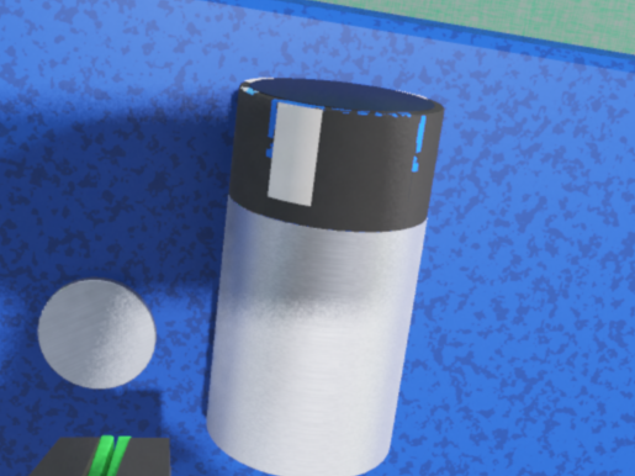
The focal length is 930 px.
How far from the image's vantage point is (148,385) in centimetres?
18.1

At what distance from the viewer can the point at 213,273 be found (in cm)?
17.5

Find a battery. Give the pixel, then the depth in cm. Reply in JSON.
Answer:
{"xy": [318, 273], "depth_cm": 14.2}

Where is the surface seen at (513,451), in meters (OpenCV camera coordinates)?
(0.039, 0.043, 0.191)

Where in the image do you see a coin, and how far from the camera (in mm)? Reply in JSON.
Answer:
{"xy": [96, 333], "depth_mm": 175}

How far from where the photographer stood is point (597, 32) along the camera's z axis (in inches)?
42.92

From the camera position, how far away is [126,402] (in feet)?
0.596

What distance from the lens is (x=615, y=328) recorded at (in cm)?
18.4

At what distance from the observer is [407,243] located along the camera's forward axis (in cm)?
14.6

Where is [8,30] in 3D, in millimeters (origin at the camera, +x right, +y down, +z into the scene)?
(-54, -36, 159)

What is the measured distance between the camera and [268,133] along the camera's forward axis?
139mm

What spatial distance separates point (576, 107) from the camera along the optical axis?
0.560 feet

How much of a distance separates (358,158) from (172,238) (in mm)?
50
